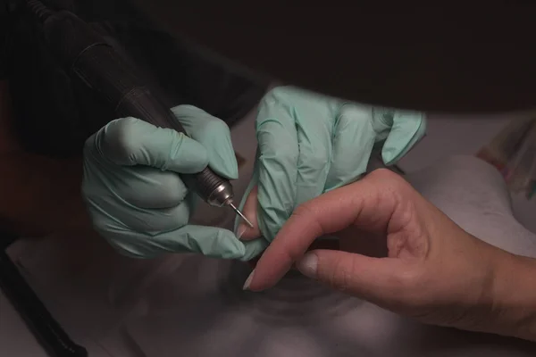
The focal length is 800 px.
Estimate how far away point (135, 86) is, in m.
0.489
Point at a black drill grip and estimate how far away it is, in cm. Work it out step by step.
Pixel: (115, 84)
Edges: (49, 16), (215, 187)
Span in pixels = √((215 - 49)² + (187 - 16)²) = 238 px
True span ≈ 14.5 cm
Depth = focal length · true span / span in pixels = 800 · 14.5 / 238 = 48.7 cm
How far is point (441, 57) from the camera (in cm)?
25.7
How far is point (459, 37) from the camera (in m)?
0.256
